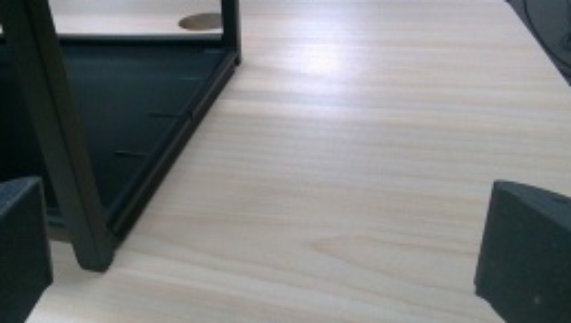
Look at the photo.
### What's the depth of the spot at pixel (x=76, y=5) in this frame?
Approximately 365 millimetres.

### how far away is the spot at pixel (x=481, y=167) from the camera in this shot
Approximately 182 millimetres.

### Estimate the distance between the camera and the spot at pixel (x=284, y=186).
Approximately 167 millimetres.

